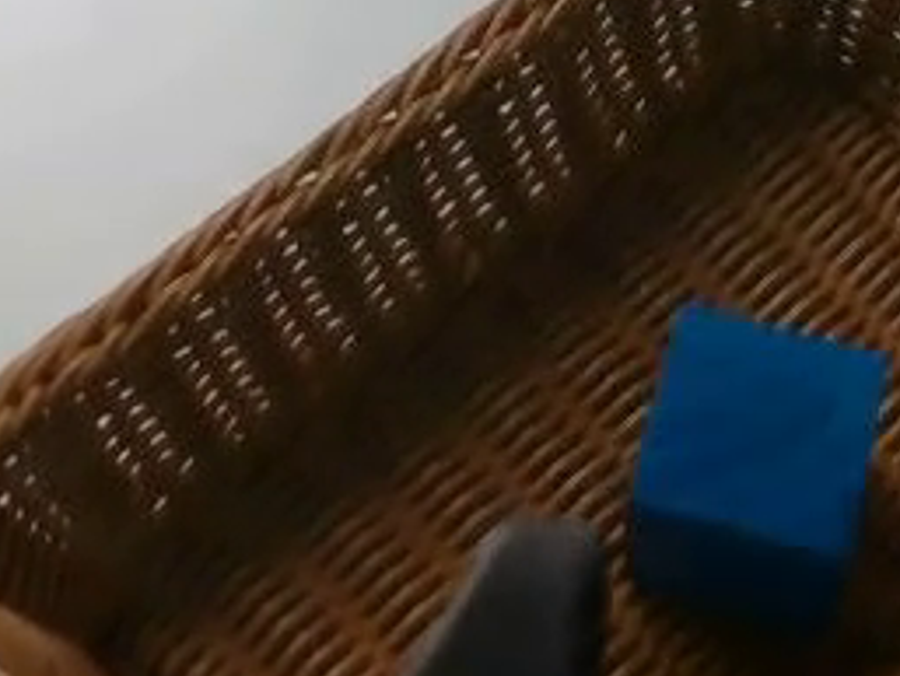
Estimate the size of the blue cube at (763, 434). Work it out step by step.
Real span ≈ 7.0 cm
Opposite edges: (719, 613), (790, 328)
Span in pixels = √((790 − 719)² + (613 − 328)²) = 294 px
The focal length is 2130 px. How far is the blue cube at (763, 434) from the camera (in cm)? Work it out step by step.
Depth = focal length × real span / span in pixels = 2130 × 7.0 / 294 = 50.7 cm
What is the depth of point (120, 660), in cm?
48.2
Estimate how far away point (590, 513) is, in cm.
51.0
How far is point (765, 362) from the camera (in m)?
0.473
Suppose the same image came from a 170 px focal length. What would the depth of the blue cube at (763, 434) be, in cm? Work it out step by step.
Depth = focal length × real span / span in pixels = 170 × 7.0 / 294 = 4.0 cm
